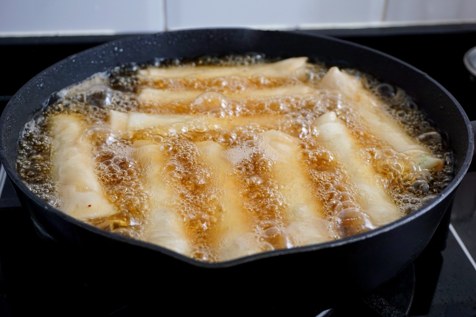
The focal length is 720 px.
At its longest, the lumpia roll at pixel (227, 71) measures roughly 12.0 cm.
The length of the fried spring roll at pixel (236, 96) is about 12.0 cm.
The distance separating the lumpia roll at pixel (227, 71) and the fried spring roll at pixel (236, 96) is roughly 3.1 cm.
